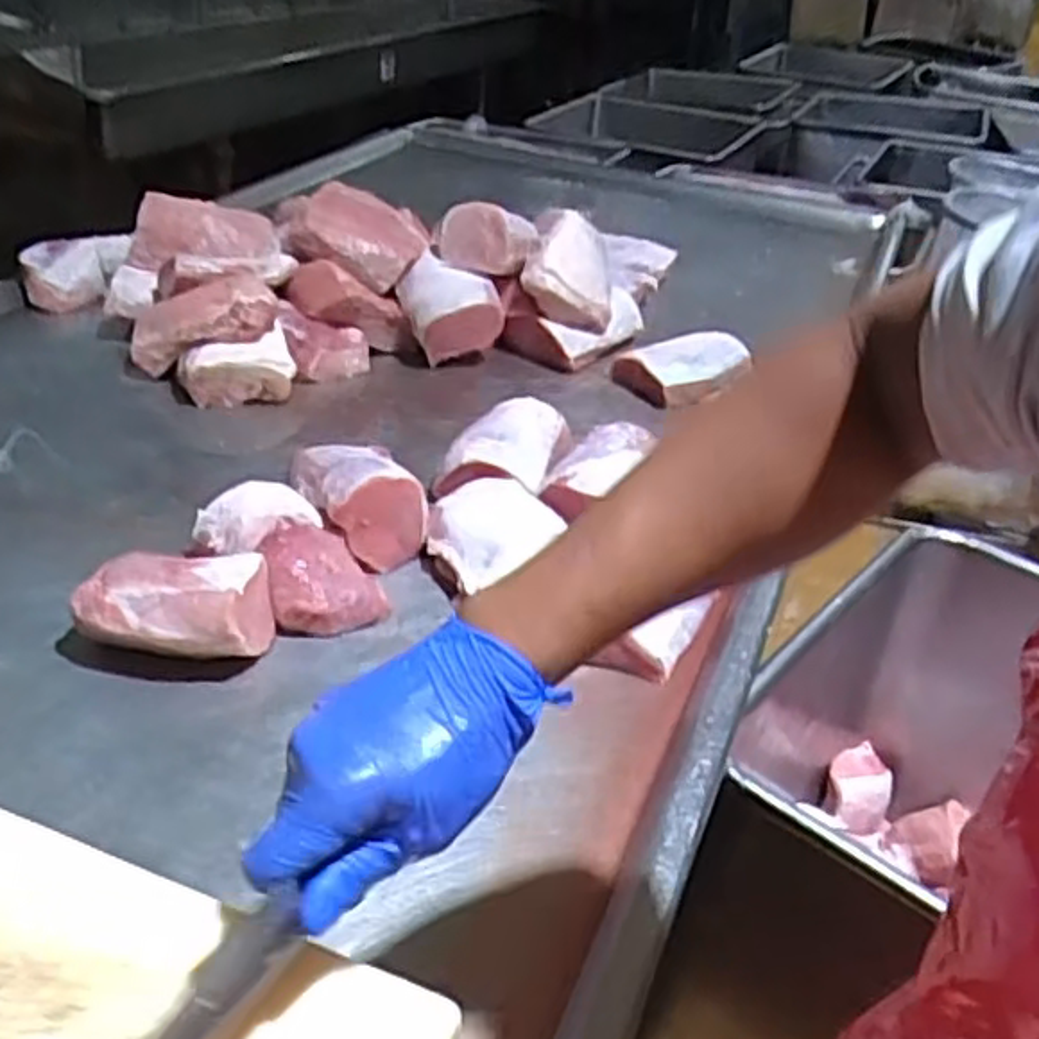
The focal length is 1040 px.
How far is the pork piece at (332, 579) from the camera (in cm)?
92.6
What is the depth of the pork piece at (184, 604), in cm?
86.8
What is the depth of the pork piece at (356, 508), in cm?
101.6
